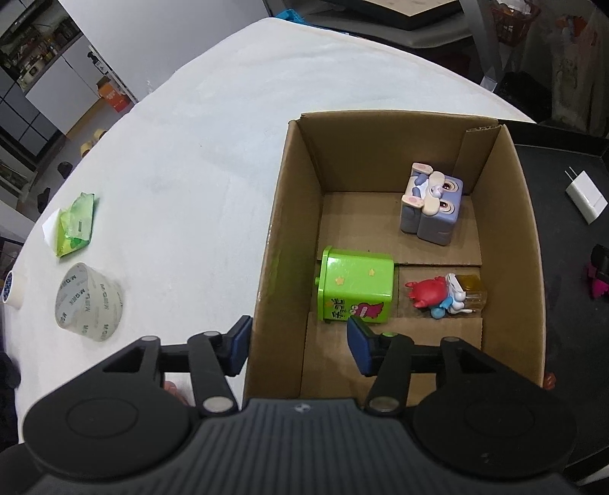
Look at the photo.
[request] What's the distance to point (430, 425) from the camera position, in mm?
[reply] 49 millimeters
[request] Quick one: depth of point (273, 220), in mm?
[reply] 159 millimeters
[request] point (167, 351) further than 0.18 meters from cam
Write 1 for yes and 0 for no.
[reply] 0
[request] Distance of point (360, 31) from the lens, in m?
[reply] 0.435 meters
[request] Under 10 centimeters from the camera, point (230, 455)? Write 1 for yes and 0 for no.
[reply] 1
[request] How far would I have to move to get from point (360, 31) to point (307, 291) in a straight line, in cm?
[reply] 54.2 centimeters
